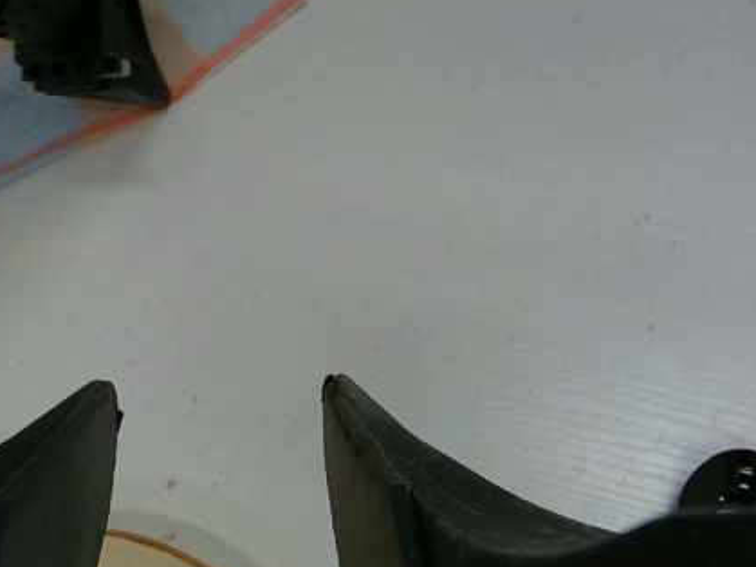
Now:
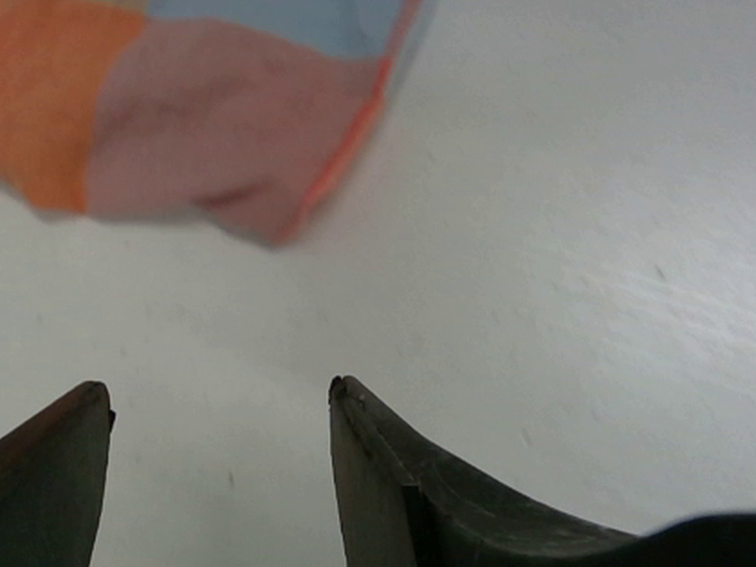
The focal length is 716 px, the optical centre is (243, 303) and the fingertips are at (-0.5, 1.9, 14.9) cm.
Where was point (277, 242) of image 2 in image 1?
[231, 254]
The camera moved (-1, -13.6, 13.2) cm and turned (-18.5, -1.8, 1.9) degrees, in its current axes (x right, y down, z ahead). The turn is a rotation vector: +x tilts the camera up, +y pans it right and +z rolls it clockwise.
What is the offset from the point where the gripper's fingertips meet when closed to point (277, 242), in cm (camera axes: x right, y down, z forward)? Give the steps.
Match in image 1: (231, 254)
Lens distortion: small
Without the rotation = (231, 254) rotated by (18.5, 1.8, -1.9) degrees = (248, 8)
Parallax in y = 8 - 242 = -234 px
Pixels from centre = 8 - 303 = -295 px
Depth = (focal length * move down - pixels from centre * move ahead) / parallax = (716 * (-13.6) - (-295) * 13.2) / (-234) = (-9737.6 - (-3894)) / (-234) = -5843.6 / (-234) = 25.0 cm
Right of the camera = (x - centre x) * depth / focal length = (277 - 243) * 25.0 / 716 = 1.2 cm
Down from the camera = (y - centre y) * depth / focal length = (242 - 303) * 25.0 / 716 = -2.1 cm
From the fingertips = (right, down, depth) - fingertips = (1.2, -2.1, 25.0) - (-0.5, 1.9, 14.9) = (1.7, -4.0, 10.1) cm
Between the fingers? no
